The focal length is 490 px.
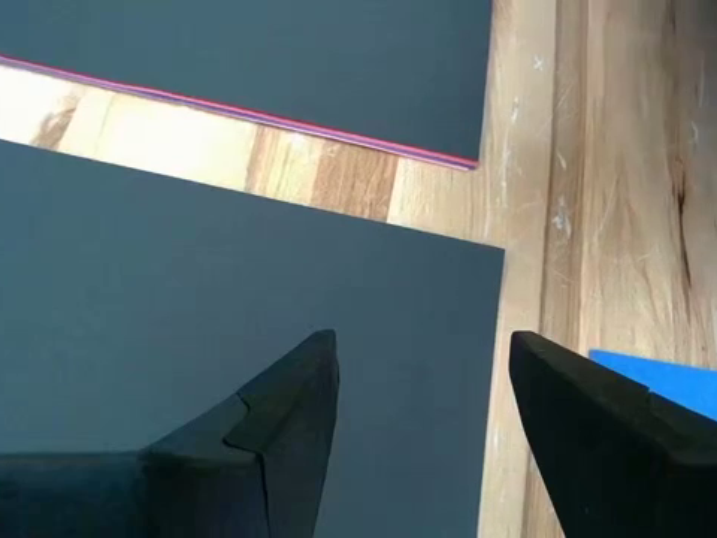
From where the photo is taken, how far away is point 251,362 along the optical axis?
0.584ft

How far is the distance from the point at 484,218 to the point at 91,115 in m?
0.169

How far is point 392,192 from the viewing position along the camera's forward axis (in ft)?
0.680

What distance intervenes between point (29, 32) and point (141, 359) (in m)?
0.152

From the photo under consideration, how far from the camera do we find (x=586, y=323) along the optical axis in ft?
0.646

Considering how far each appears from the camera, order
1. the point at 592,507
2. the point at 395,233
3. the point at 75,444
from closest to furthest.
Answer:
the point at 592,507, the point at 75,444, the point at 395,233

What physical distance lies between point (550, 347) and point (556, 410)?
1.4 cm

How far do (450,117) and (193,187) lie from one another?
0.387 ft

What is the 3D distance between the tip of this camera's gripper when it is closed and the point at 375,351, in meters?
0.077

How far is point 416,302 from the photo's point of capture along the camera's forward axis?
192 millimetres

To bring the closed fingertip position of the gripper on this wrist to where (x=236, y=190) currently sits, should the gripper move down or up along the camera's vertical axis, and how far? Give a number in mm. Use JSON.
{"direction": "up", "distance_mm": 50}

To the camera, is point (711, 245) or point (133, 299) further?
point (711, 245)

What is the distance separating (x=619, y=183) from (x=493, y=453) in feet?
0.458

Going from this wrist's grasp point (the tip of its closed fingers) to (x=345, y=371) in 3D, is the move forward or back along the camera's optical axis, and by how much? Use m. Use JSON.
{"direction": "forward", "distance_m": 0.072}

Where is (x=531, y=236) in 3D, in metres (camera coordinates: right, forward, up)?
(0.075, 0.207, 0.014)

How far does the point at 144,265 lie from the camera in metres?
0.185

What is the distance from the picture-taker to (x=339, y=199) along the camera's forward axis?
20.3cm

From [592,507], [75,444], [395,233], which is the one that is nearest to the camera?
[592,507]

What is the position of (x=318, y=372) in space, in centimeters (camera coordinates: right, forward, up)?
(-0.6, 8.2, -1.7)

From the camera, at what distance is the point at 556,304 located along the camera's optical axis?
0.198 meters

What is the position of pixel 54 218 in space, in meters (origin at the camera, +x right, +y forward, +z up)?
(-0.114, 0.188, 0.019)

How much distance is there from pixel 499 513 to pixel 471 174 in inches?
5.40

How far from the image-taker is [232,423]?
64 millimetres

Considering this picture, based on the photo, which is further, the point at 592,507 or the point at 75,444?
the point at 75,444

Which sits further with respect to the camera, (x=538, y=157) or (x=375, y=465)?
(x=538, y=157)

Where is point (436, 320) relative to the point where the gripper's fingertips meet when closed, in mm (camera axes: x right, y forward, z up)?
(15, 82, -2)

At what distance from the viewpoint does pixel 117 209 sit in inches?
7.53
